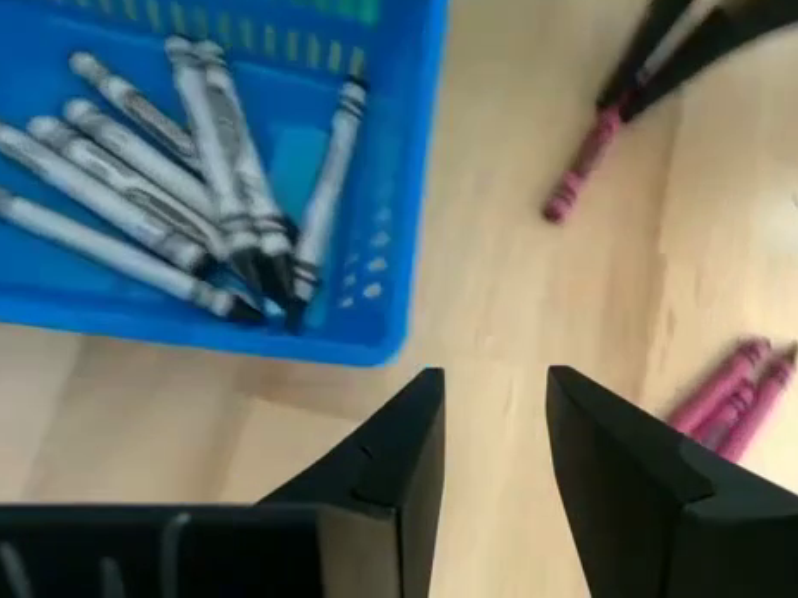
**How far forward along the approach axis does the magenta crayon seen at column 697, row 409 sit relative to the gripper's fingertips?**
about 86 millimetres

**the move, not forward, that aims the claw at the blue tray seen at column 305, row 30?**
56 millimetres left; 71 millimetres up

**After going 200 millimetres forward, am I still short of the blue tray seen at column 305, row 30?**
no

**Figure out whether the magenta crayon seen at column 697, row 409 lies left or right of the hand.**
right

**Is the grey crayon seen at column 114, row 87 less than 110 millimetres from where the fingers end?**
no

**As viewed from the wrist camera, by how much is the magenta crayon seen at column 697, row 409 above or below the gripper's line?**
60 millimetres down

